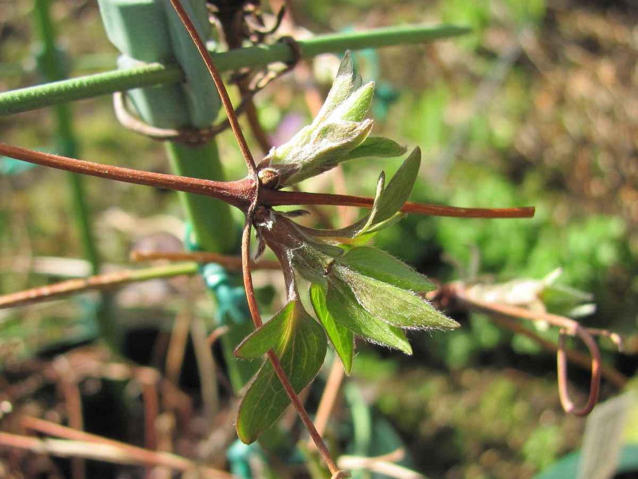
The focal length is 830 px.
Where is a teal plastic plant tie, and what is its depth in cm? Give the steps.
Pixel: (220, 286)
Endpoints: (186, 223), (242, 323)
Apparent size = √((242 − 186)² + (323 − 223)²) = 115 px
Real size ≈ 2.8 cm
Depth = focal length × real size ÷ apparent size = 830 × 2.8 ÷ 115 = 20.2 cm
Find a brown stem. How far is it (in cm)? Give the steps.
Pixel: (368, 203)
Endpoints: (259, 195), (532, 215)
Apparent size = √((532 − 259)² + (215 − 195)²) = 274 px
Real size ≈ 5.5 cm
Depth = focal length × real size ÷ apparent size = 830 × 5.5 ÷ 274 = 16.7 cm
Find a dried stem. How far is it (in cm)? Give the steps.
Pixel: (561, 353)
Endpoints: (455, 283), (599, 385)
Apparent size = √((599 − 455)² + (385 − 283)²) = 176 px
Real size ≈ 4.1 cm
Depth = focal length × real size ÷ apparent size = 830 × 4.1 ÷ 176 = 19.3 cm
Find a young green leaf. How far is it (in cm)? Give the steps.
Pixel: (294, 366)
Endpoints: (242, 441), (315, 321)
Apparent size = √((315 − 242)² + (441 − 321)²) = 140 px
Real size ≈ 2.7 cm
Depth = focal length × real size ÷ apparent size = 830 × 2.7 ÷ 140 = 16.0 cm
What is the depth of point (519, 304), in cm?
20.9
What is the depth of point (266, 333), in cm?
15.4
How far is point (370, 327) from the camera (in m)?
0.156
